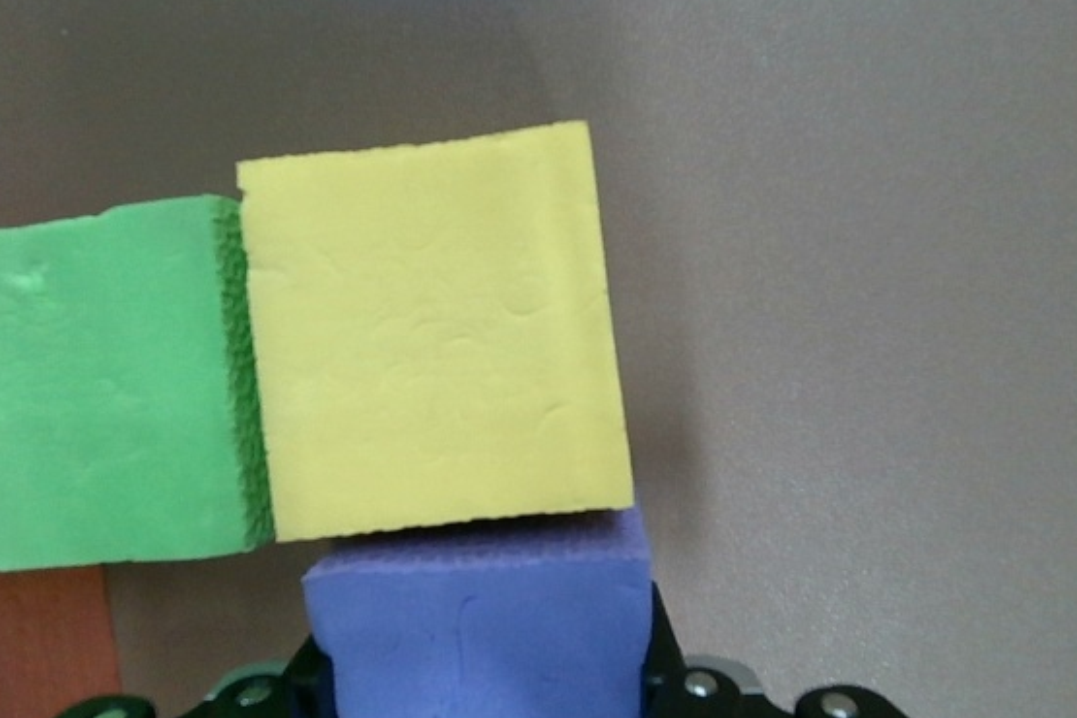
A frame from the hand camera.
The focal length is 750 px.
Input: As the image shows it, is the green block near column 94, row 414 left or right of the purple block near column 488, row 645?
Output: left
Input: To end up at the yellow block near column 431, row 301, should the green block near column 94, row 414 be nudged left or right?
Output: right
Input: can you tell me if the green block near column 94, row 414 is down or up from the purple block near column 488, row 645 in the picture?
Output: up
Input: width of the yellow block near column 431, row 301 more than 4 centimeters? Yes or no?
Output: yes
